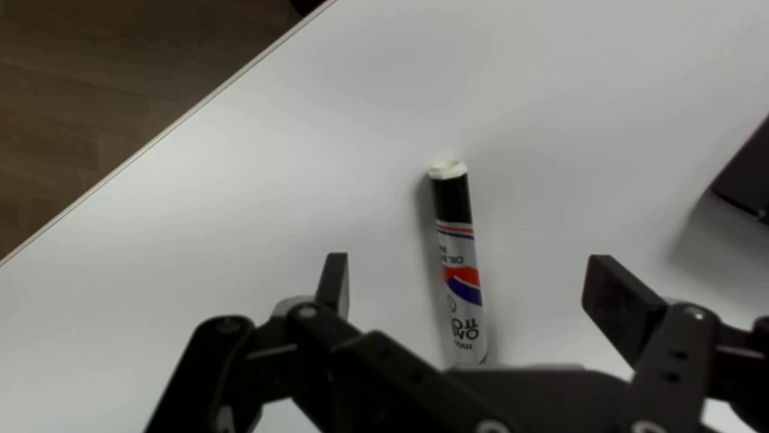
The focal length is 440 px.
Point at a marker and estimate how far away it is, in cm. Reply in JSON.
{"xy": [447, 173], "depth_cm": 18.1}
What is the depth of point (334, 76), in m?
0.18
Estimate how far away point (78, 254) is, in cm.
21.5
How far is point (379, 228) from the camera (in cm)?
20.4
